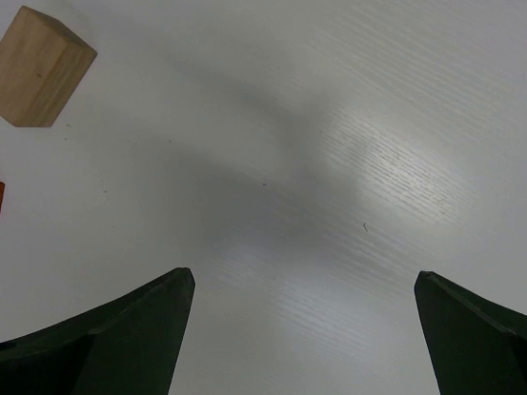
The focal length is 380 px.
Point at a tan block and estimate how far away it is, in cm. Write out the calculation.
Pixel: (39, 65)
Endpoints: (3, 118), (63, 24)
Apparent span = sqrt((63 - 3)^2 + (118 - 24)^2) = 112 px
Actual span: about 6.4 cm
Distance = focal length * actual span / apparent span = 380 * 6.4 / 112 = 21.7 cm
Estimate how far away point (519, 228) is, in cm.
25.7
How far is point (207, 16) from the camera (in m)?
0.224
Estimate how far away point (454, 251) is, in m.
0.261
